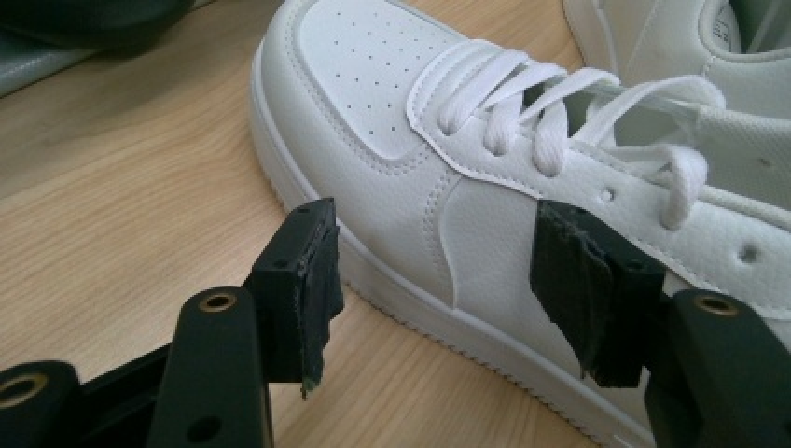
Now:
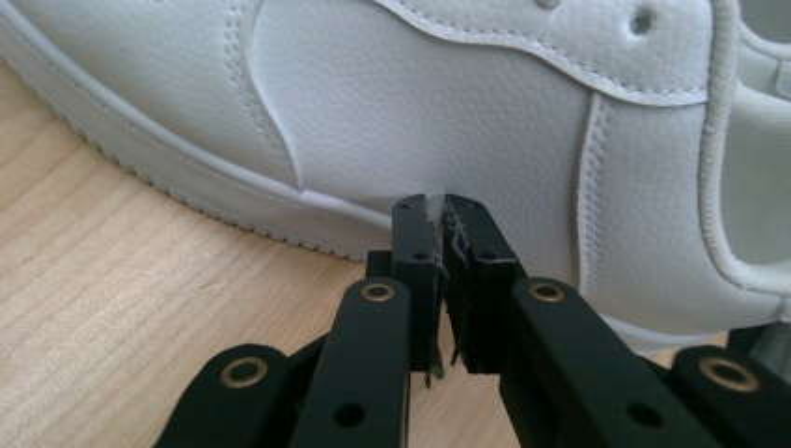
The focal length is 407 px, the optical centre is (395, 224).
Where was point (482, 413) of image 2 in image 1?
out of view
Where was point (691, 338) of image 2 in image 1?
out of view
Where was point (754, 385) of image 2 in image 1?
on the gripper
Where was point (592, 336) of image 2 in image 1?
on the gripper
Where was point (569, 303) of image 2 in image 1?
on the gripper
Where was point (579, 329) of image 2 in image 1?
on the gripper
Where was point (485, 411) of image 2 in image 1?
out of view
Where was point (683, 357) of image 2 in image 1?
on the gripper
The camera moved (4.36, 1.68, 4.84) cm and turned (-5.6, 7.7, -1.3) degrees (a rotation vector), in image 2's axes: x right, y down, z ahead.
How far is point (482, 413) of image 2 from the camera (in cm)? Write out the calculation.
Same point in image 1: out of view, so can't triangulate
Depth ≈ 13.4 cm
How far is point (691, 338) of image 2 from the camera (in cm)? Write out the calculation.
Same point in image 1: out of view, so can't triangulate
Depth ≈ 11.5 cm
